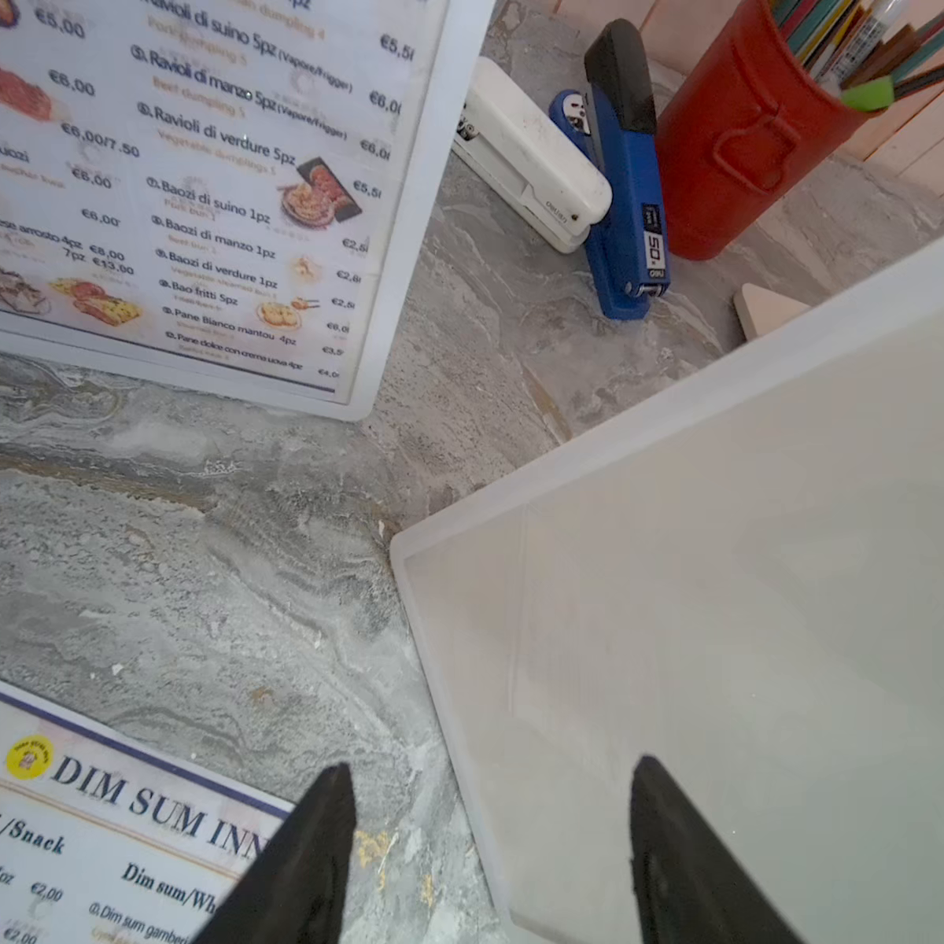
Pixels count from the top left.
Imagine someone sliding the white stapler @ (x=512, y=145) over to the red pen pot @ (x=748, y=126). Right or left, in the image?
Answer: right
Along the horizontal axis, is the end effector right of the blue stapler @ (x=606, y=116)? Answer yes or no.
Answer: no
gripper needs to back off from the blue stapler @ (x=606, y=116) — up or down in the frame?
Answer: down
Does the gripper undershoot the blue stapler @ (x=606, y=116) with its fingertips when it advances 14 centimetres in its pointing direction? Answer yes or no.
Answer: yes
